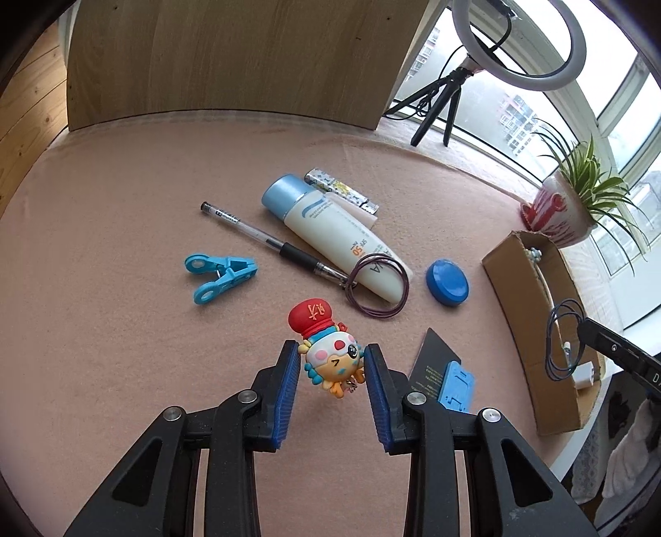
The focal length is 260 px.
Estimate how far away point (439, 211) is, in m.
0.31
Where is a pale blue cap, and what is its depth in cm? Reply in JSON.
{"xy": [281, 196], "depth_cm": 19.8}
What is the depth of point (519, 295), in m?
0.24
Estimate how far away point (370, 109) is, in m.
0.35
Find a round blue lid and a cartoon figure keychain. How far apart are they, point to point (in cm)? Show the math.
Round blue lid: at (446, 280), depth ≈ 23.0 cm
Cartoon figure keychain: at (331, 353), depth ≈ 11.3 cm
Difference in the image plane ≈ 11.5 cm
Depth difference = 23.0 − 11.3 = 11.7 cm
Distance = √(difference in the image plane² + depth difference²) = √(11.5² + 11.7²) = 16.4 cm
